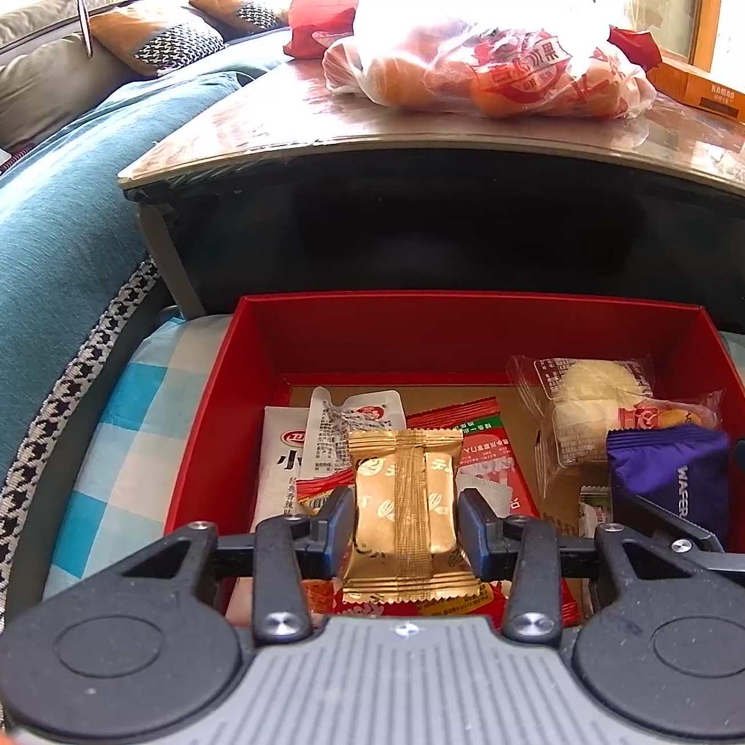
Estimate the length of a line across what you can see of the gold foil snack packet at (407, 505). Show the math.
Actual span ≈ 6.1 cm
Edges: (404, 430), (411, 601)
Apparent span = √((411 - 404)² + (601 - 430)²) = 171 px
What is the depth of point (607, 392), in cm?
21.0
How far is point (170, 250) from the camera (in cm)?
25.5
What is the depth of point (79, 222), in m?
0.22
